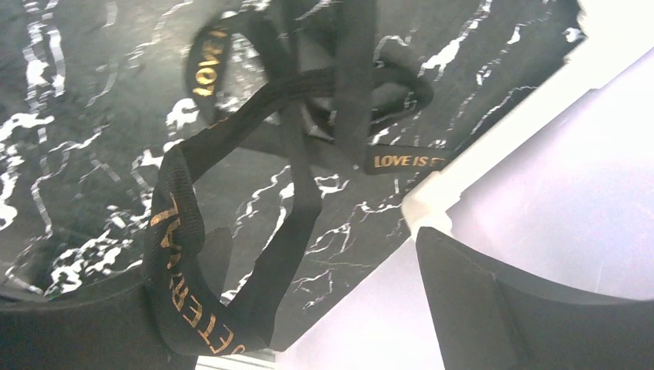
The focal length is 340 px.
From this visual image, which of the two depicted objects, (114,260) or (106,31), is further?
(114,260)

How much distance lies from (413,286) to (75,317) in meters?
0.302

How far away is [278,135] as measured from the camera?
0.862ft

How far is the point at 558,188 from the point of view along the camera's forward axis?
248 millimetres

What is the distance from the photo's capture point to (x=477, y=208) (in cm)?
29.3

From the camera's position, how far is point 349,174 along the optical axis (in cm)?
29.7

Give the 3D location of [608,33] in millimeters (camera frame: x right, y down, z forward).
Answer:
(192, -106, 226)

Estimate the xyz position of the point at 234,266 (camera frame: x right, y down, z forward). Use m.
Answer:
(-0.097, 0.081, 0.349)

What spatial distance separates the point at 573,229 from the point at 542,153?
0.237 feet

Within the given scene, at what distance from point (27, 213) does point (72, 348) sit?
1.003 feet

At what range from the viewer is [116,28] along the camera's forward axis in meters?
0.207

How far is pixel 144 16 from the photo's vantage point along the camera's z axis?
20.5 centimetres

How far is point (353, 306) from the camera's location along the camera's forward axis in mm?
385

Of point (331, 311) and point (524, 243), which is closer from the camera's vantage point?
point (524, 243)

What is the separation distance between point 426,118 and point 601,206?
13.3 cm

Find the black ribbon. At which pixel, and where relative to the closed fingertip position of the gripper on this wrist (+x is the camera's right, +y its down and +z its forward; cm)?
(297, 147), offset (-2.2, -5.2, 11.9)

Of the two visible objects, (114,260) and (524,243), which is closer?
(524,243)

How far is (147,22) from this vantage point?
0.208m
